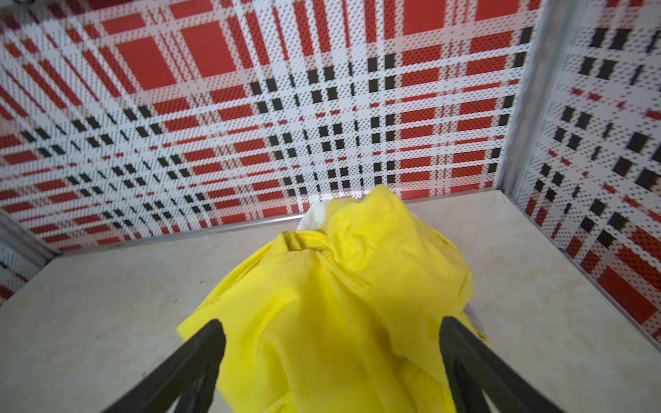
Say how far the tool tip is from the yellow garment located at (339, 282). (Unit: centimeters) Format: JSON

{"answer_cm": 12.4}

